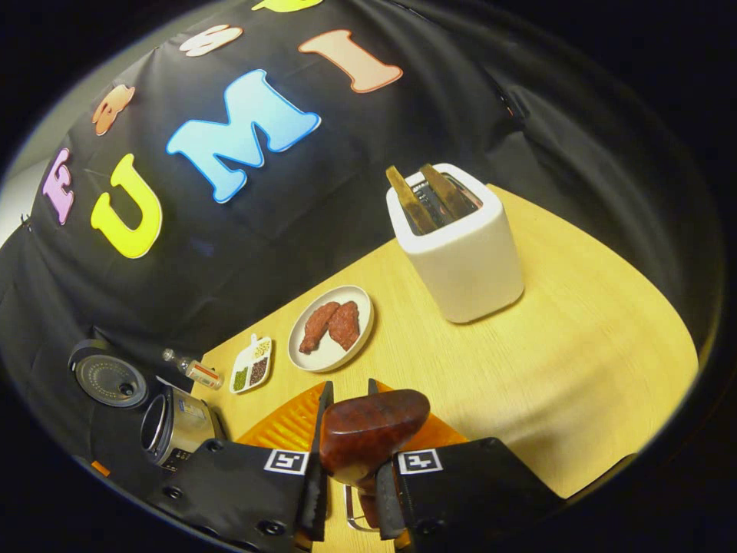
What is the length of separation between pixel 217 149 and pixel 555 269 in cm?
76.7

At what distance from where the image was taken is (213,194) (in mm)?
525

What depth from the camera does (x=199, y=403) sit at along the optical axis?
1.330 feet

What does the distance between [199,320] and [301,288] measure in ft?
1.359

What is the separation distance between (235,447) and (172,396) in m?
0.518

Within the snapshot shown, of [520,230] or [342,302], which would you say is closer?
[520,230]

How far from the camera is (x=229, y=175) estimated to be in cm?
51.0

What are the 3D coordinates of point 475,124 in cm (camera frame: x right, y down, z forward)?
(31.7, -49.0, 52.1)

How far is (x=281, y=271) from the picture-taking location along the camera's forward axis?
674 millimetres

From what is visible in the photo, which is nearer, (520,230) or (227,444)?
(227,444)

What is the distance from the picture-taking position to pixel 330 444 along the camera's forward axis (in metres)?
0.061

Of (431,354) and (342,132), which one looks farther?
(342,132)

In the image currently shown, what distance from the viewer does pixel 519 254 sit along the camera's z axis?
32.9cm

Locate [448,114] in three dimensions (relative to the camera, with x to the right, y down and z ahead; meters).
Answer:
(0.237, -0.515, 0.515)

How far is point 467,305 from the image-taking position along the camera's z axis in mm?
274

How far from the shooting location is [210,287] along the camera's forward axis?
0.651 meters

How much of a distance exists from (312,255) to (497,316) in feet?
1.690

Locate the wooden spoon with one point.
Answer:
[371,437]

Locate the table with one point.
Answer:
[572,369]

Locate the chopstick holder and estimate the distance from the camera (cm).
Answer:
(460, 246), 21.8 cm
